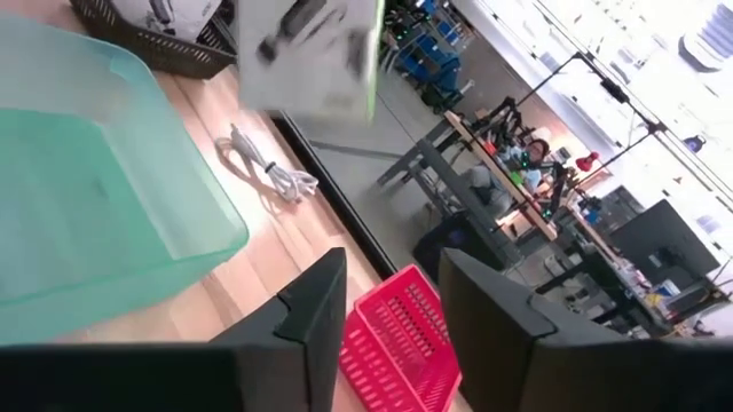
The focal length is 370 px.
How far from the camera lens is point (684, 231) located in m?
2.510

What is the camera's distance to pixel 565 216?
3.103 m

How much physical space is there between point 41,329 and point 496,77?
470.8cm

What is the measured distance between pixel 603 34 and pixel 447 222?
272.0cm

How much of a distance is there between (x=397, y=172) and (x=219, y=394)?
3243mm

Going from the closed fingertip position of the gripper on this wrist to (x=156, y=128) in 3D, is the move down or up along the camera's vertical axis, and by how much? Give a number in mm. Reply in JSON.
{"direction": "up", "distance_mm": 77}

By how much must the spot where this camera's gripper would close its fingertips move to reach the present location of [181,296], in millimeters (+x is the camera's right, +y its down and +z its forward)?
(-139, 48, 153)

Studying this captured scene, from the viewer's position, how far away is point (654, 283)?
2.601 meters

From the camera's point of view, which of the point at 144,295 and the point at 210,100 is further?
the point at 210,100

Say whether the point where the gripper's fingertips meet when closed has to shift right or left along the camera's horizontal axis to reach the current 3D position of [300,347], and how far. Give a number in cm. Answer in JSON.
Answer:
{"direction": "left", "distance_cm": 2.0}

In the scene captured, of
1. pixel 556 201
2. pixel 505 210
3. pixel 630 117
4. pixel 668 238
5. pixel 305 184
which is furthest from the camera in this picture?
pixel 630 117

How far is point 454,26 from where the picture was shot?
14.630 feet

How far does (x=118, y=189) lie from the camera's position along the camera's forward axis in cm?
28.0

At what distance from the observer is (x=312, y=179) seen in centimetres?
45.3

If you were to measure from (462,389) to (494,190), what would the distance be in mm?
3150

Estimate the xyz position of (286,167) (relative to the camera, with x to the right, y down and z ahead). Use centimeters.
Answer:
(-10.0, -4.6, 48.4)

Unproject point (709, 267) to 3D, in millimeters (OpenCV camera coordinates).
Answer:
(2322, 433, 2494)

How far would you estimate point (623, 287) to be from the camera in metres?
2.584

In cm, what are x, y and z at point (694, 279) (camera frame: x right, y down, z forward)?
(223.7, 52.2, 251.0)

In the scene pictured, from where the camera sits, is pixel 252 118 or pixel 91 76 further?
pixel 252 118

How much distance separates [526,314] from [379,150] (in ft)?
12.073

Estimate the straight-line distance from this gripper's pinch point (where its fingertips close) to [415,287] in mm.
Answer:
327

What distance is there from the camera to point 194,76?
447 millimetres

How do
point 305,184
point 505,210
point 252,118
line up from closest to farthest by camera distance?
point 305,184 → point 252,118 → point 505,210

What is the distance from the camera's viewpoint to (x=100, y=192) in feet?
0.876

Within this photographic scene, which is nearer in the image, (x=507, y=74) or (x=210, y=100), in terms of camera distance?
(x=210, y=100)

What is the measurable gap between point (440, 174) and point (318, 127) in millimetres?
1037
